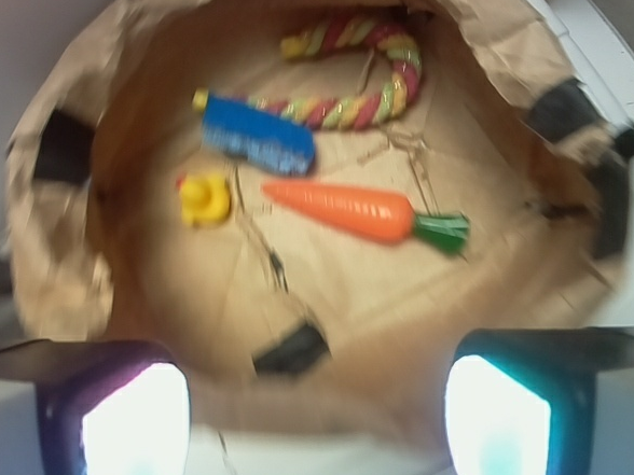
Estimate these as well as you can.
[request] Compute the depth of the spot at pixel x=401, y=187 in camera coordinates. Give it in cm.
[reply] 22.8 centimetres
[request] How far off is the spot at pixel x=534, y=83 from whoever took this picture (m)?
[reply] 0.128 metres
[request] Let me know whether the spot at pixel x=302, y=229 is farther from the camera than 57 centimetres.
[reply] No
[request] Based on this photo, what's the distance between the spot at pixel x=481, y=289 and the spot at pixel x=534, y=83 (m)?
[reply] 0.117 metres
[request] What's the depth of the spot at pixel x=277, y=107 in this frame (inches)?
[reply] 9.0 inches
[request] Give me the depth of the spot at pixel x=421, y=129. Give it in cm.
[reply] 22.8 centimetres
